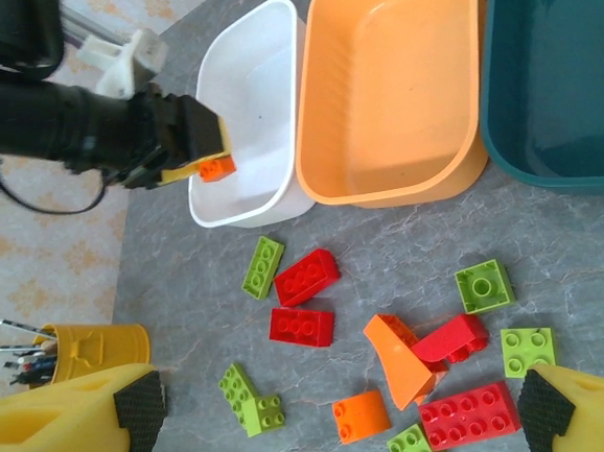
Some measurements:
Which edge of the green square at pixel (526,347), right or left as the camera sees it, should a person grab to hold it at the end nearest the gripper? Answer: left
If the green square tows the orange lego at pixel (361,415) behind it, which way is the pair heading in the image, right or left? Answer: right
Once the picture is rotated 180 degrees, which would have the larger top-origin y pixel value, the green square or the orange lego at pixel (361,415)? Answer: the green square
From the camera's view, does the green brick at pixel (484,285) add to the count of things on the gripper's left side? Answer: no
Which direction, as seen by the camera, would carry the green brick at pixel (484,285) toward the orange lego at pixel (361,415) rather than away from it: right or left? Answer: left
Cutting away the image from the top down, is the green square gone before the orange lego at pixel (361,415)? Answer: yes
